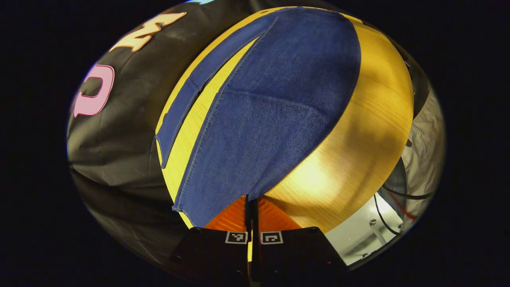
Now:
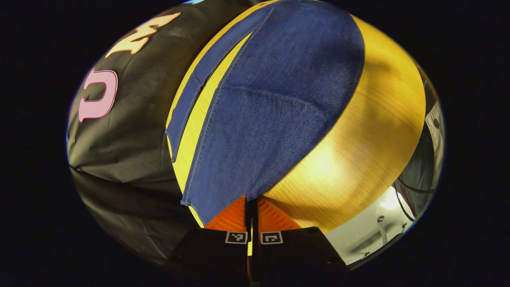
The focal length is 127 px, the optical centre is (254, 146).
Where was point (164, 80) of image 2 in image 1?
[159, 83]
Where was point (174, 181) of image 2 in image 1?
[163, 187]
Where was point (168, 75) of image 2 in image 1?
[163, 78]
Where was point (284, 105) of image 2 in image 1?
[288, 112]
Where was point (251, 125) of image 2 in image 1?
[253, 132]
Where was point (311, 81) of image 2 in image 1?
[313, 91]
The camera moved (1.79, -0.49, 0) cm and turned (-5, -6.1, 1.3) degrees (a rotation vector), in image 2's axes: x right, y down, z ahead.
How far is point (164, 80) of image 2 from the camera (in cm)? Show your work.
In image 1: (159, 83)
Lens distortion: too large to triangulate
Estimated depth ≈ 42.6 cm
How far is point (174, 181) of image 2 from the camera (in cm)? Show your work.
In image 1: (163, 187)
Lens distortion: too large to triangulate
Estimated depth ≈ 73.6 cm
